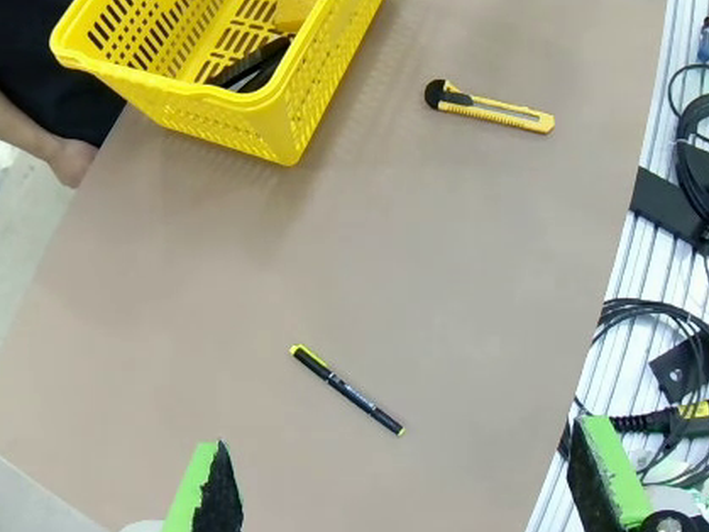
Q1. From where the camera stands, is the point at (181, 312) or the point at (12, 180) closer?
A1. The point at (181, 312) is closer.

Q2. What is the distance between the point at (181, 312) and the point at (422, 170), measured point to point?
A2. I'd say 29.1 centimetres.

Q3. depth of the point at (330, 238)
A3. The point at (330, 238) sits about 62.4 centimetres away.

